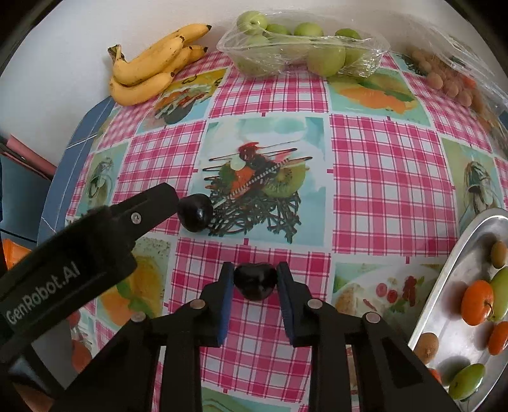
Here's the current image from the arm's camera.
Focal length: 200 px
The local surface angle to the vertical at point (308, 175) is 90°.
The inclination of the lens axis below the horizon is 67°.
